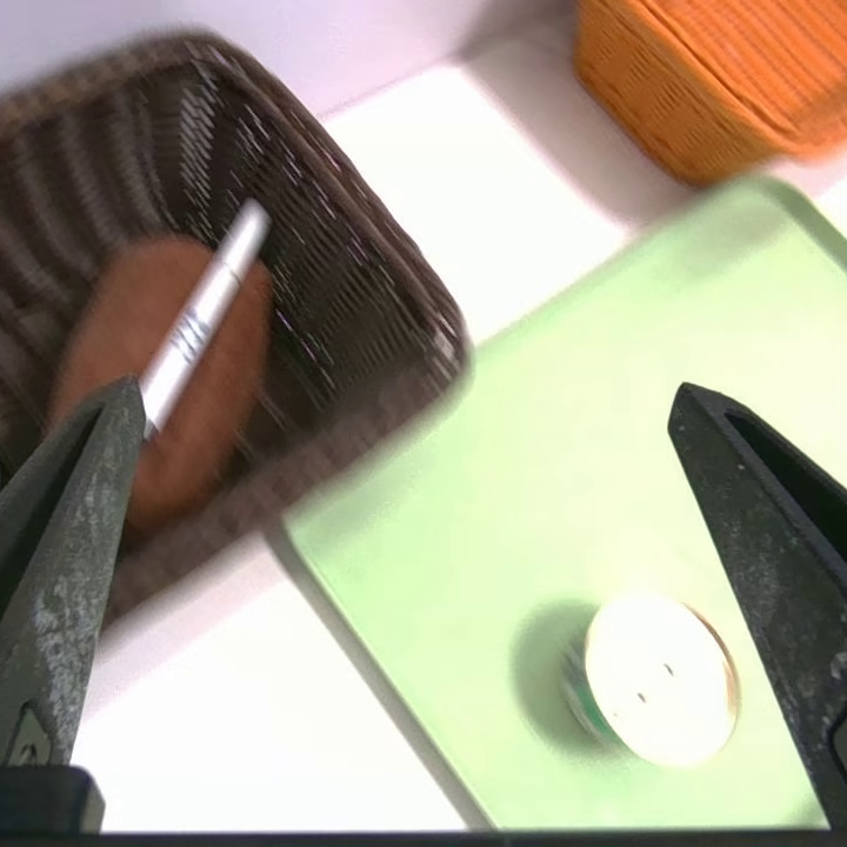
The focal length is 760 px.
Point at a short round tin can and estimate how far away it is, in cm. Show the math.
Location: (659, 680)
Endpoints: (586, 630), (731, 736)
Apparent size = √((731 − 586)² + (736 − 630)²) = 180 px
Real size ≈ 7.1 cm
Depth = focal length × real size ÷ apparent size = 760 × 7.1 ÷ 180 = 30.0 cm
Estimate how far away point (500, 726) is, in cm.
33.3
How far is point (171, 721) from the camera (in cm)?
31.9
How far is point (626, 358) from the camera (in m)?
0.41
